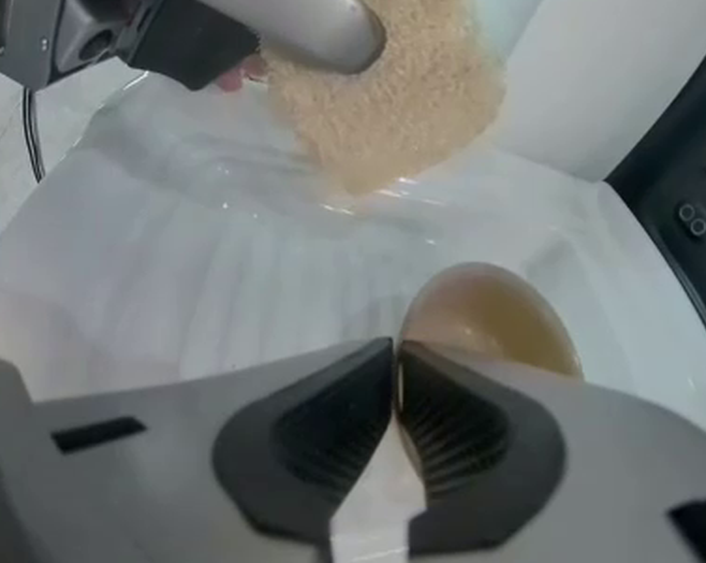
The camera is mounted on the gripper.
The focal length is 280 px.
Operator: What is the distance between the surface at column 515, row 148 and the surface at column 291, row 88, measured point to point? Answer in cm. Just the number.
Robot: 25.9
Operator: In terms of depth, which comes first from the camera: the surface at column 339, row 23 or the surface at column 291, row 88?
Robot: surface at column 339, row 23
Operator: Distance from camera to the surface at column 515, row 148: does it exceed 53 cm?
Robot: no
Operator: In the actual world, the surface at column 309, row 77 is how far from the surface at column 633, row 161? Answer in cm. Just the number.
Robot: 47.2
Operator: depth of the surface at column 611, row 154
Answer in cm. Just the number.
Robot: 23.7
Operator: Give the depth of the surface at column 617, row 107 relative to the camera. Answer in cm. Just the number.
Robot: 18.0
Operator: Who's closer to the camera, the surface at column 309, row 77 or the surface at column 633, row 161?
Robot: surface at column 309, row 77
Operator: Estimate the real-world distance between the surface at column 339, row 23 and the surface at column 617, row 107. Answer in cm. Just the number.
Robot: 32.6
